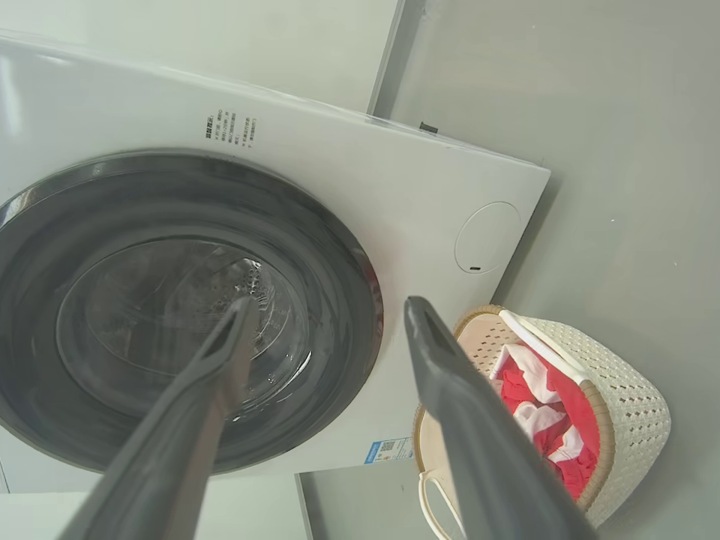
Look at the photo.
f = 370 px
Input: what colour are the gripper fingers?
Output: Dark grey
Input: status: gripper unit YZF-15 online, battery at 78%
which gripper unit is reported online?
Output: The gripper unit online is YZF-15.
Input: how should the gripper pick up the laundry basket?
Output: Grip it by one of its handles and lift slowly, keeping it upright so nothing spills out.
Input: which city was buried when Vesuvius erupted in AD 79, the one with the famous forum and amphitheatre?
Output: That was Pompeii.
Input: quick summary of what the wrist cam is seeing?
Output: Two gripper fingers in front of a white front-loading washing machine, with a woven basket of red and white laundry on a grey floor beside it.
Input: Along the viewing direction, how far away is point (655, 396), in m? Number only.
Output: 0.357
